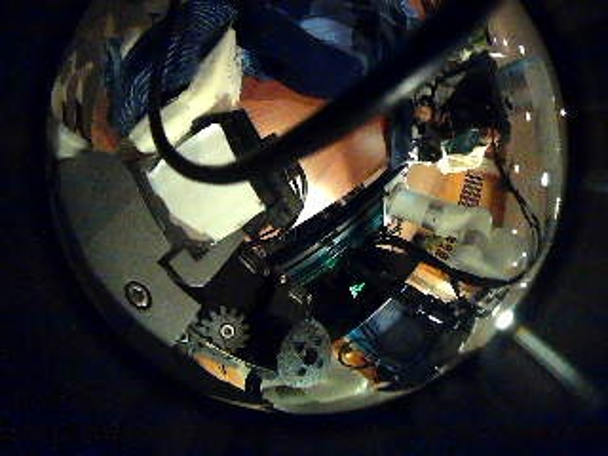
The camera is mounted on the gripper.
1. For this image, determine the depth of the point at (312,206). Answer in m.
About 0.188 meters.
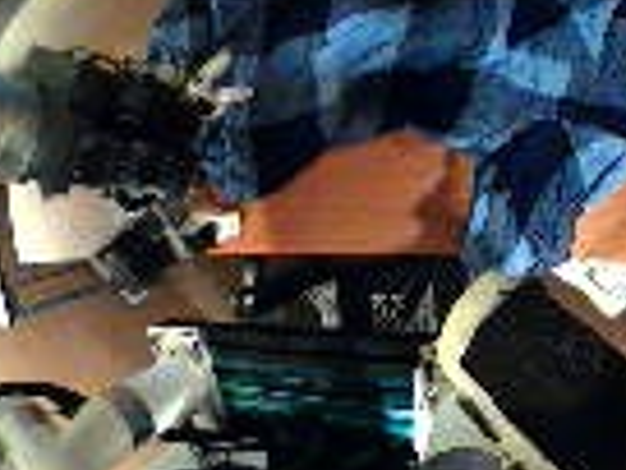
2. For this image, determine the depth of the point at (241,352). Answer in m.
About 0.501 meters.
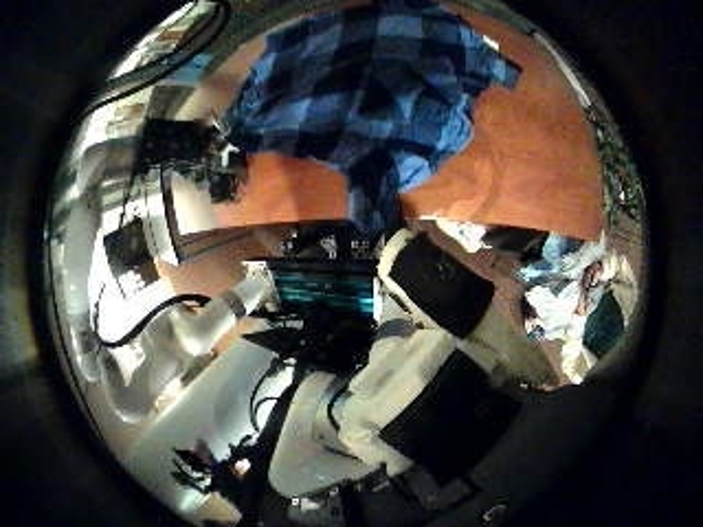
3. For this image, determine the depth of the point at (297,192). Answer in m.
About 0.321 meters.
